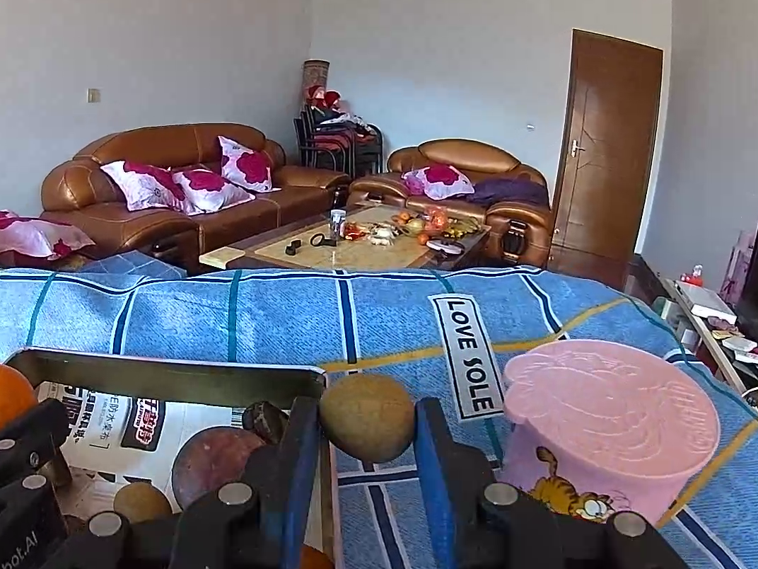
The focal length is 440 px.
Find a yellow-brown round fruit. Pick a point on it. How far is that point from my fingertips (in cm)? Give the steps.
Where the fingertips would meet: pixel (365, 417), depth ≈ 12.9 cm
Yellow-brown round fruit: pixel (366, 412), depth ≈ 11.1 cm
Forward = object depth − fingertip depth = 11.1 − 12.9 = -1.8 cm
Right of the fingertips ≈ 0.0 cm
Down from the fingertips ≈ -0.7 cm
Total distance = √(forward² + right² + down²) = √((-1.8)² + 0.0² + (-0.7)²) = 1.9 cm
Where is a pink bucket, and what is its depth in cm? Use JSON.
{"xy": [614, 428], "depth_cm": 14.5}
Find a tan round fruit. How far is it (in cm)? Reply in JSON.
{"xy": [138, 502], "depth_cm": 16.0}
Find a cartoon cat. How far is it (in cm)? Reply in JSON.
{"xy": [555, 492], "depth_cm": 14.7}
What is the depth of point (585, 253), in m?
3.810
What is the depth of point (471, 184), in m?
3.400
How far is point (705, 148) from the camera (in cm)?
233.4
